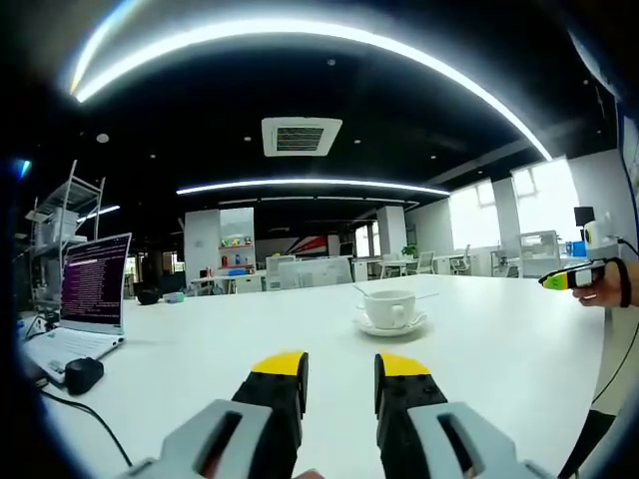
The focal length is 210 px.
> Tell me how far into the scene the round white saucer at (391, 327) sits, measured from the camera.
The camera is 13.6 in from the round white saucer at (391, 327).
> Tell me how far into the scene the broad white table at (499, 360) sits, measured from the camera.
The camera is 7.4 in from the broad white table at (499, 360).
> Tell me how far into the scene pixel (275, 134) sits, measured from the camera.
The camera is 84.9 in from pixel (275, 134).
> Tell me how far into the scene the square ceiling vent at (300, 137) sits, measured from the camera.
The camera is 91.1 in from the square ceiling vent at (300, 137).
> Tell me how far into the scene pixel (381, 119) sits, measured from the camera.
The camera is 87.8 in from pixel (381, 119).
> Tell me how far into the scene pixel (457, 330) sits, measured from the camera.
The camera is 12.8 in from pixel (457, 330).
